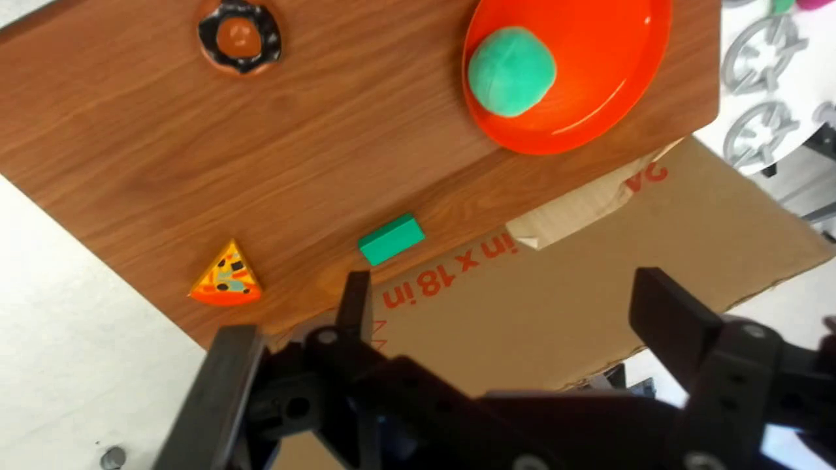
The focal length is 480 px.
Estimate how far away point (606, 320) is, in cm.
41.6
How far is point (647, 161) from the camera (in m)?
0.496
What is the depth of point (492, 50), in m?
0.353
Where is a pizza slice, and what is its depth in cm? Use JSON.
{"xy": [228, 279], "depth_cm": 43.5}
